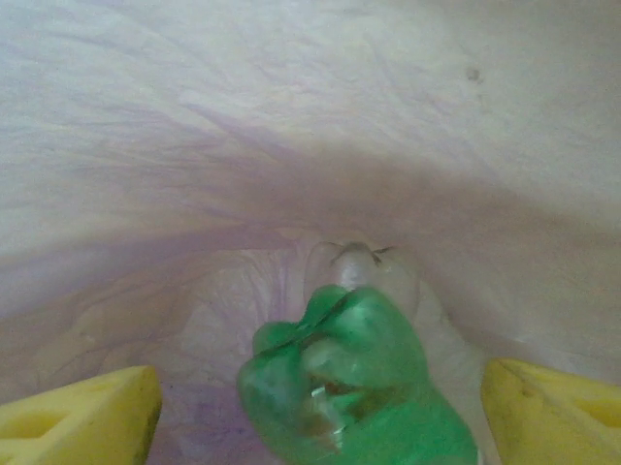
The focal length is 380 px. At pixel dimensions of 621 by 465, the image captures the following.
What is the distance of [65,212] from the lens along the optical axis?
109mm

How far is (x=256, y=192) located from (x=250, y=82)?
67mm

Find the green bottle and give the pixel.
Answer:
(361, 378)

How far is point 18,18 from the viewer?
0.053 m

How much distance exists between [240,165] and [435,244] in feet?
0.294

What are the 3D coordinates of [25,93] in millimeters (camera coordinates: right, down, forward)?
(-51, -25, 66)

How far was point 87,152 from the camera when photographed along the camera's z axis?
90 mm

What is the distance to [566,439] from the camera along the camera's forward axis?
0.063m

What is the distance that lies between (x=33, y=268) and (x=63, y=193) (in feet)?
0.121

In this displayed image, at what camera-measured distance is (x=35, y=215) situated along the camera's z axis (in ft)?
0.337

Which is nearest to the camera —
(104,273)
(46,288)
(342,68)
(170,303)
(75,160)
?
(342,68)

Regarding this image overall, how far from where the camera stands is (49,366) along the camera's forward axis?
0.509ft

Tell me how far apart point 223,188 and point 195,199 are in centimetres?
1.3

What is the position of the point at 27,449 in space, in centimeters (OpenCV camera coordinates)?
(-4.4, 3.4, 5.8)

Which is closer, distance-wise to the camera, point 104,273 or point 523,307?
point 523,307

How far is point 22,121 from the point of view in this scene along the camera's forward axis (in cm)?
7.3

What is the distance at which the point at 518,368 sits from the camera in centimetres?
8.1

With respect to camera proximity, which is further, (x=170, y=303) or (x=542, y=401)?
(x=170, y=303)
